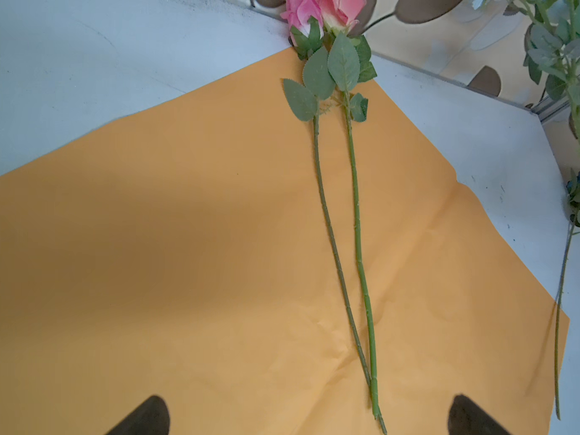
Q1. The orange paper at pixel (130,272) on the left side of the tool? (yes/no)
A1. Yes

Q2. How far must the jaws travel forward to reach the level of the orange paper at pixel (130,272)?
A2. About 0.132 meters

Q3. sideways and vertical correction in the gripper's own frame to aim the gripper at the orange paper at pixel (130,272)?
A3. Left: 0.139 meters, then down: 0.025 meters

